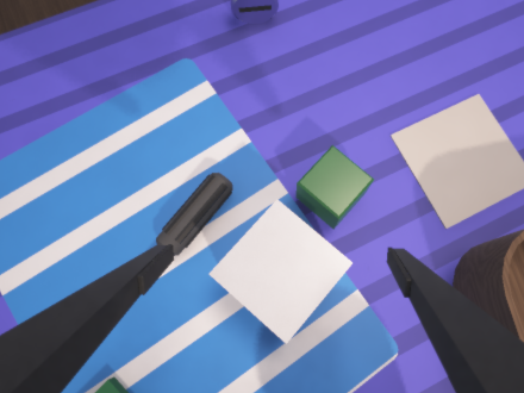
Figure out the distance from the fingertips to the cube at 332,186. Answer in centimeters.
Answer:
10.2 cm
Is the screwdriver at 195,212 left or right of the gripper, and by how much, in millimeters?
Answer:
left 65 mm
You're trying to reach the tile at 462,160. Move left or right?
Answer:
right
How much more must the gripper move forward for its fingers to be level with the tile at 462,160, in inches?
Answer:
5.8 in
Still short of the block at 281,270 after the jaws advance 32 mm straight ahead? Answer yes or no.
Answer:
yes
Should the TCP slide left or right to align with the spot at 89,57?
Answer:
left
